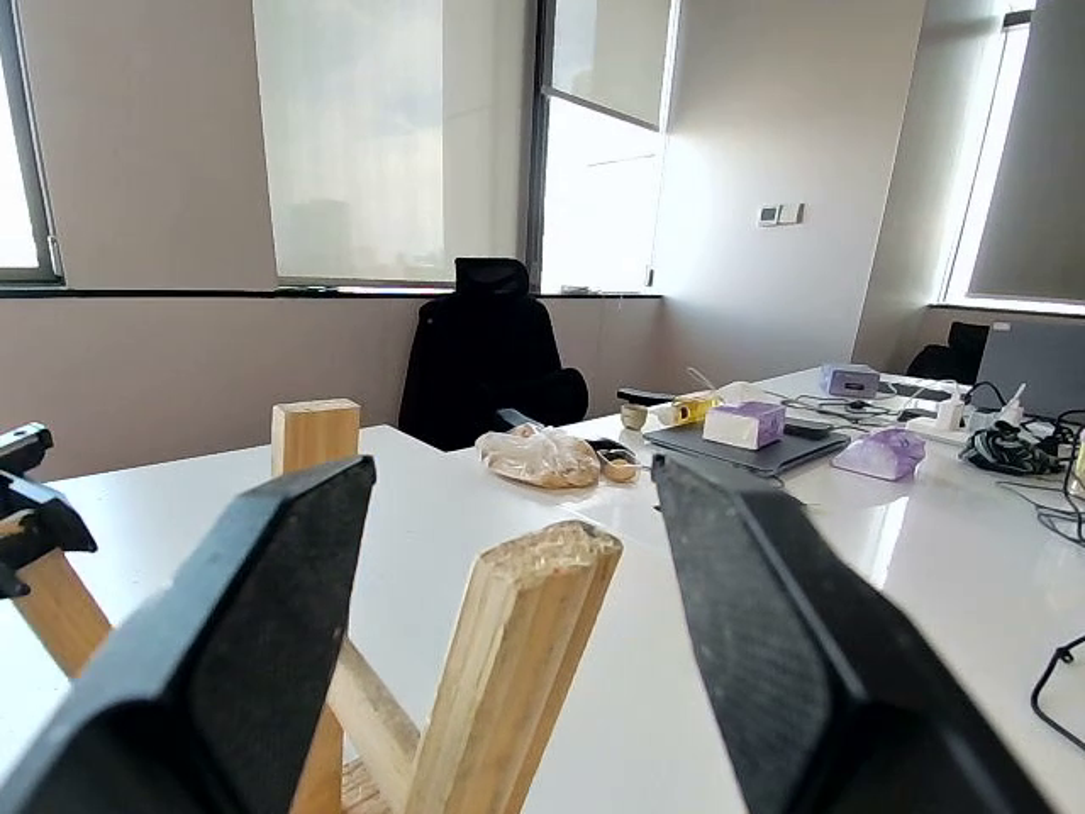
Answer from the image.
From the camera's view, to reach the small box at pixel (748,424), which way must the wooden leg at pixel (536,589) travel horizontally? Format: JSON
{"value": "right"}

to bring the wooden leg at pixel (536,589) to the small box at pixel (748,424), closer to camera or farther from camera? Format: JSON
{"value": "farther"}

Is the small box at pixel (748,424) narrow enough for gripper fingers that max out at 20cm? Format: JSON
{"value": true}

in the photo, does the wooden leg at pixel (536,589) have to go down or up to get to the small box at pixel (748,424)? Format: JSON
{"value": "up"}

